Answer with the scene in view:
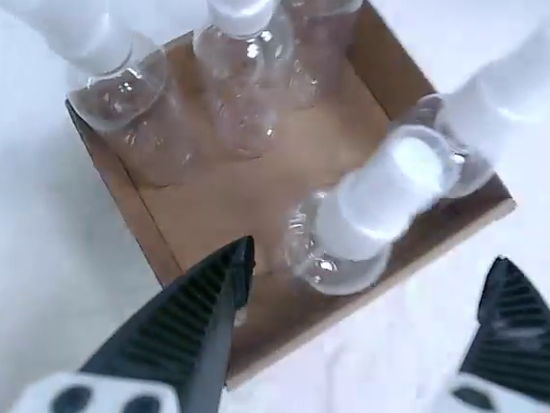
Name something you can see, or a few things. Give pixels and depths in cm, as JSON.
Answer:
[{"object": "box wall", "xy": [124, 189], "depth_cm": 22.4}]

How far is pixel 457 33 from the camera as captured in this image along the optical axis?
0.953ft

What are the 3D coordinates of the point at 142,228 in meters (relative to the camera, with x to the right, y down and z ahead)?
(-0.064, 0.011, 0.214)

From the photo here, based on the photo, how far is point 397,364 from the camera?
23.6 cm

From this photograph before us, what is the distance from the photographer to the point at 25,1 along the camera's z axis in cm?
10.9

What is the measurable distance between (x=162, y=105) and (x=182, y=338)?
0.113 metres

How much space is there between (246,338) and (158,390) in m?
0.162

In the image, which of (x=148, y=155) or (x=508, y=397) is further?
(x=148, y=155)

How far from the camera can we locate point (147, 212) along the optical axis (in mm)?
247

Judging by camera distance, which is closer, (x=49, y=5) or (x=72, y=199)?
(x=49, y=5)

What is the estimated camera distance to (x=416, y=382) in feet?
0.767

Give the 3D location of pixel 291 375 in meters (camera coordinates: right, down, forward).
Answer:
(0.009, 0.090, 0.234)

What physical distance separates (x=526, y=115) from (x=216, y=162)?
177mm

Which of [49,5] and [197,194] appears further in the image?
[197,194]

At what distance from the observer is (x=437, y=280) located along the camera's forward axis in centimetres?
24.8

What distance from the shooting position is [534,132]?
10.78 inches

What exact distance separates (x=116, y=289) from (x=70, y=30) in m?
0.154

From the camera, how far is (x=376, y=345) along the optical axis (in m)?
0.238
